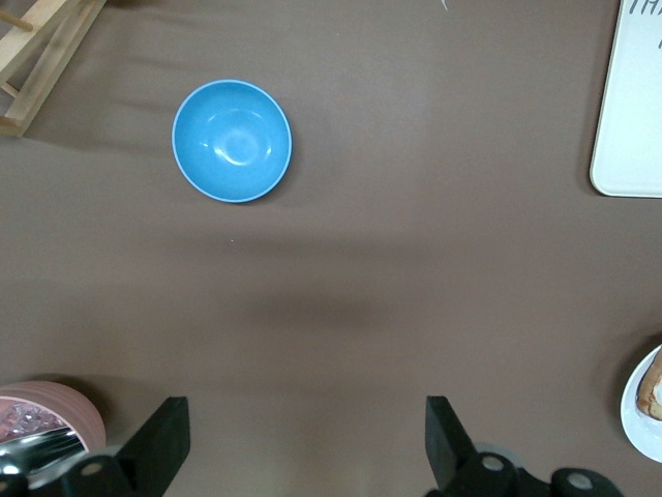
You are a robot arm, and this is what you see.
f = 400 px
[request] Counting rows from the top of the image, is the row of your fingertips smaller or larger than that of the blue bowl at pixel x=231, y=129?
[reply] Larger.
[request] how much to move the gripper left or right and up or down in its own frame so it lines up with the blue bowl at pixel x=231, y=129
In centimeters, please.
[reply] Left 11.7 centimetres; up 18.4 centimetres.
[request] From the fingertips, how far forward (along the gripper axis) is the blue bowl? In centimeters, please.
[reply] 34.2 centimetres.
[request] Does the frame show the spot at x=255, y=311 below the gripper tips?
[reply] No.
